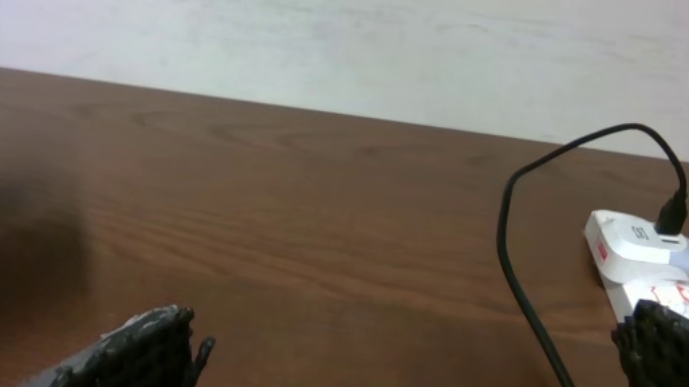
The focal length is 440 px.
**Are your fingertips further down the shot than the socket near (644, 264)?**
yes

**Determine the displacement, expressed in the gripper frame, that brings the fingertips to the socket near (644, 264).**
right by 17.9 cm, down by 11.1 cm and forward by 19.5 cm

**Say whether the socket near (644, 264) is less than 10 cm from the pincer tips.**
no

